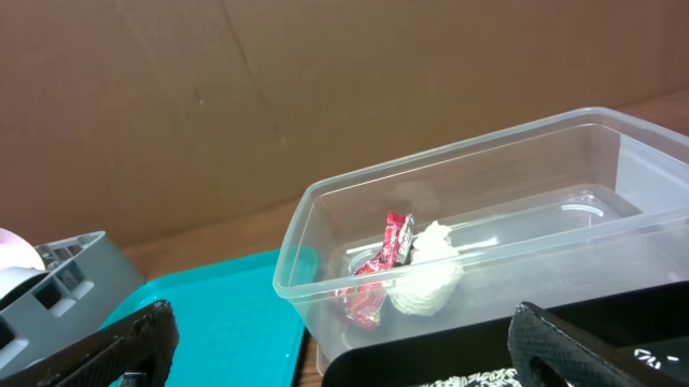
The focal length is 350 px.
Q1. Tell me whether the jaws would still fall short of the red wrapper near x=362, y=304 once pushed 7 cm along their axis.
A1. Yes.

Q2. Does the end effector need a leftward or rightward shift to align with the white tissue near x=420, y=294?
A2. right

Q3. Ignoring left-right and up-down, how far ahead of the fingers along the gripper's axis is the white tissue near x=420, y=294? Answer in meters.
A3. 0.12

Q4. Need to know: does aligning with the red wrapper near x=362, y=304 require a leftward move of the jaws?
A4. No.

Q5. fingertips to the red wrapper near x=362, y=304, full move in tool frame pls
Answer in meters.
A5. 0.01 to the right, 0.11 down and 0.12 forward

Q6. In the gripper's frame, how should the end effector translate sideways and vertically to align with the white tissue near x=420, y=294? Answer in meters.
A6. 0.05 to the right and 0.09 down

